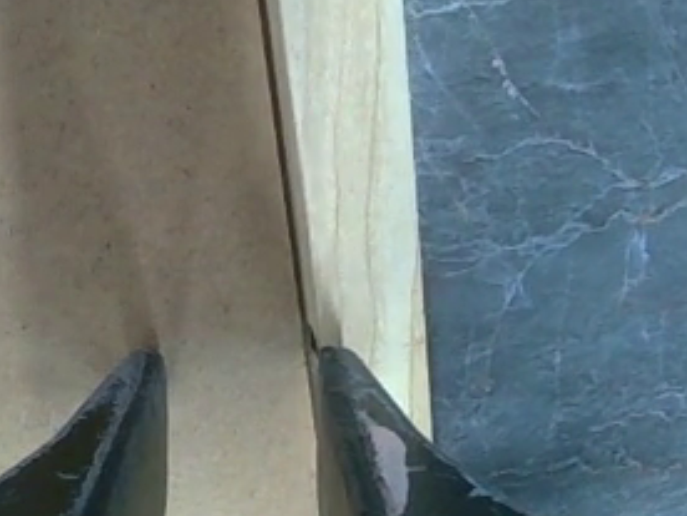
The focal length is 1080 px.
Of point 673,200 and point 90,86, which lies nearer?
point 90,86

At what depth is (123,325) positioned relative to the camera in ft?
0.47

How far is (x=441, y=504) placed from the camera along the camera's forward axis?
9.3 cm

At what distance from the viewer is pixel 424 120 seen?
155mm

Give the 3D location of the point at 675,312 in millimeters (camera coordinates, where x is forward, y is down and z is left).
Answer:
(188, 9, -56)

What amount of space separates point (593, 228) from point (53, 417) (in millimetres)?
88

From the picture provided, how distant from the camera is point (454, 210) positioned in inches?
6.44

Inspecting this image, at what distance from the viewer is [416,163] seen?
0.518 feet

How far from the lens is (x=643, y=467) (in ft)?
0.67

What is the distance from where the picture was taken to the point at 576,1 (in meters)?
0.15

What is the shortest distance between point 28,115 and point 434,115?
0.06 m

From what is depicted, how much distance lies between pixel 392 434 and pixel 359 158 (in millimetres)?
45

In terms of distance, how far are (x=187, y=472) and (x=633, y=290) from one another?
0.08m

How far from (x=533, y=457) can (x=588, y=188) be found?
0.169 ft

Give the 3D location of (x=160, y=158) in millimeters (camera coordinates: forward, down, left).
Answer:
(136, -13, 24)

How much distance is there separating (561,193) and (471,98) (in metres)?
0.02

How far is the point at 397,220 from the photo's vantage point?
0.508 ft

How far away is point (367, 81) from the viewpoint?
13.8 centimetres

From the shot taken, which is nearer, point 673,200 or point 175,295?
point 175,295

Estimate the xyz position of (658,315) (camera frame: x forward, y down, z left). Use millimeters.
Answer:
(186, 10, -52)

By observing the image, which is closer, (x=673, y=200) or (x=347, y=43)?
(x=347, y=43)
